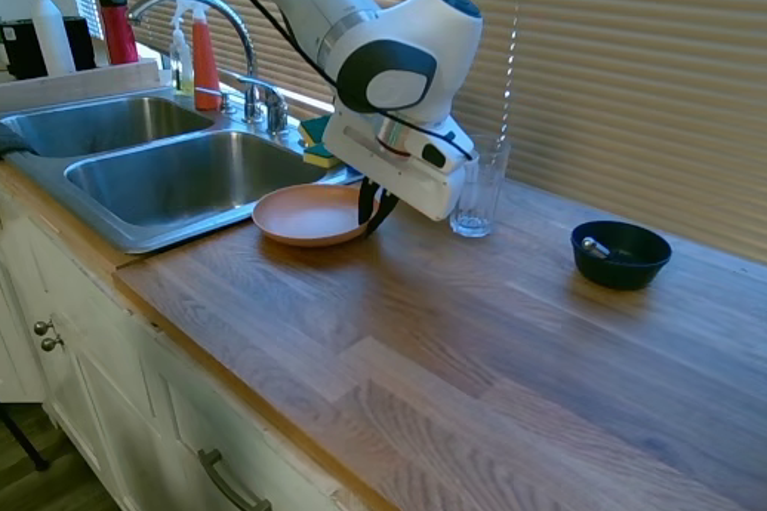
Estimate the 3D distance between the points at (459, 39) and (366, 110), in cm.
12.0
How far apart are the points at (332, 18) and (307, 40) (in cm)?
4.2
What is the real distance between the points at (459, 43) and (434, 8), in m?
0.045
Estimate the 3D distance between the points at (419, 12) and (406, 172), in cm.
20.3
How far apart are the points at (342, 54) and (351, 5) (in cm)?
6.1
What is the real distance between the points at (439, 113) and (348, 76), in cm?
13.8
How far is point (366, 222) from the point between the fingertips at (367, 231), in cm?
2.4
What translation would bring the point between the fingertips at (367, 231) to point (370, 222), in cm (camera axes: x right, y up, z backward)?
0.4, 1.0, 2.7
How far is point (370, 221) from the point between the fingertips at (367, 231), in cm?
3.1
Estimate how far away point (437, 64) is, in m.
0.601
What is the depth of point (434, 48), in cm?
59.7
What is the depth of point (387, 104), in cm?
60.1
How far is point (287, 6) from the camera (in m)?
0.613
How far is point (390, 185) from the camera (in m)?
0.758
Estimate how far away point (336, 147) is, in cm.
77.5
